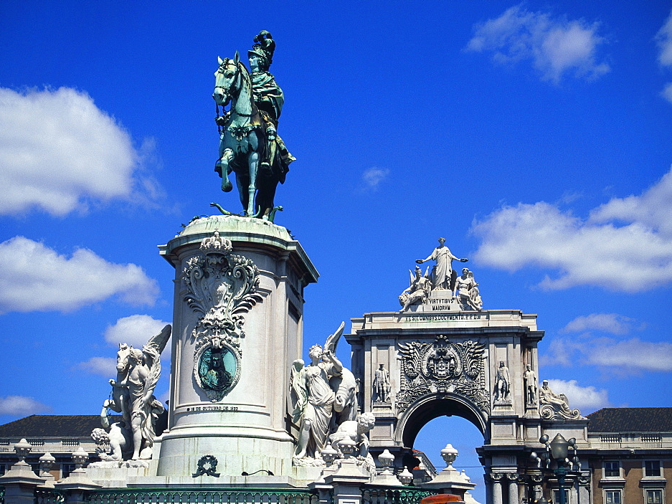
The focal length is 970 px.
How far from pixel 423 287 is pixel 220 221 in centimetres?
6093

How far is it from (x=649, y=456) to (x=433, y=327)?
61.4ft

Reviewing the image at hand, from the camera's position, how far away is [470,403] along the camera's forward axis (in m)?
74.5

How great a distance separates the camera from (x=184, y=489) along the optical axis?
15.7 metres

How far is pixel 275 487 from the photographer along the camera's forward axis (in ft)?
52.3

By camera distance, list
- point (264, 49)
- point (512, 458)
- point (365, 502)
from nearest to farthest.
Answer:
point (365, 502)
point (264, 49)
point (512, 458)

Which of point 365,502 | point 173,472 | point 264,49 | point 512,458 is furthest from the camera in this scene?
point 512,458

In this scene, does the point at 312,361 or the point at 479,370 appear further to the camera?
the point at 479,370

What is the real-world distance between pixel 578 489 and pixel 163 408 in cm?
5343

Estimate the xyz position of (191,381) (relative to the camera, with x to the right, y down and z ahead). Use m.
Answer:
(-2.77, 2.47, 18.55)

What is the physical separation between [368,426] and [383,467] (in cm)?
88

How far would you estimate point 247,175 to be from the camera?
21.0 meters

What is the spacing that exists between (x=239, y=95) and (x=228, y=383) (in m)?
6.22

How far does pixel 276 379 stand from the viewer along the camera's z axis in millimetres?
18799

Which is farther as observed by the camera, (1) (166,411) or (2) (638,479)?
(2) (638,479)

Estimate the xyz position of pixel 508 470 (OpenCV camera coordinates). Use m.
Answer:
(12.56, 15.96, 70.73)

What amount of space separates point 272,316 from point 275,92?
17.5 feet

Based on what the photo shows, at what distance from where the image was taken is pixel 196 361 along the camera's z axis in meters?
18.5

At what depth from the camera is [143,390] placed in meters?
19.0

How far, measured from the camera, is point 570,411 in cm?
7378

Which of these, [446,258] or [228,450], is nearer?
[228,450]

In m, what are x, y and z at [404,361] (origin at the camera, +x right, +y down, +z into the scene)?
(5.40, 8.61, 76.05)

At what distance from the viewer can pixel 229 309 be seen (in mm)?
18754
